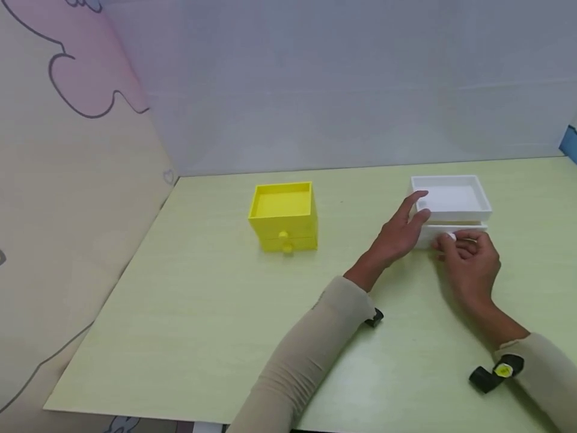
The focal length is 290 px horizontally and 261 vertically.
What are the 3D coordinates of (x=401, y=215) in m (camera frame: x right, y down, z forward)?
(0.184, -0.001, 0.458)

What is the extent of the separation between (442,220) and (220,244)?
44.0cm

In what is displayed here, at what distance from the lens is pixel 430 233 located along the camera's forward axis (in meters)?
0.503

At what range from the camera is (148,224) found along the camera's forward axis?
0.708m

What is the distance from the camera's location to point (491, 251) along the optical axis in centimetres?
41.2

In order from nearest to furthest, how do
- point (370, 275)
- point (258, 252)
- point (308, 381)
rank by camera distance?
point (308, 381) < point (370, 275) < point (258, 252)

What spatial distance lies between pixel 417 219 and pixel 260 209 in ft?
0.877

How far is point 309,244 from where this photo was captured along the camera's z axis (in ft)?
1.882

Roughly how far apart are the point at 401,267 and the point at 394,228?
118 millimetres

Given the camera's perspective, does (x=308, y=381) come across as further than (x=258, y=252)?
No

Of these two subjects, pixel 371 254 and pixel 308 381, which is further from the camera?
pixel 371 254

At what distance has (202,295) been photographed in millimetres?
554

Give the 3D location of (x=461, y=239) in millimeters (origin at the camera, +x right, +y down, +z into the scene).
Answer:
(283, 42, 454)

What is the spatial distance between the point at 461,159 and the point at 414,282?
0.370 m

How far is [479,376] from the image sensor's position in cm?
36.3

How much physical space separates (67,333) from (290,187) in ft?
1.563

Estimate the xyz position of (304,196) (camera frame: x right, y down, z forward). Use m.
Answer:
(0.030, -0.041, 0.529)

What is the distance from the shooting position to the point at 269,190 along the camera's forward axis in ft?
1.818

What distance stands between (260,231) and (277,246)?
54 millimetres

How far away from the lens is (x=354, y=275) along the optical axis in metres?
0.416

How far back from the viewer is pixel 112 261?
594 millimetres

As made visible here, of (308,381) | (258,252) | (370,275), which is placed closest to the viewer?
(308,381)
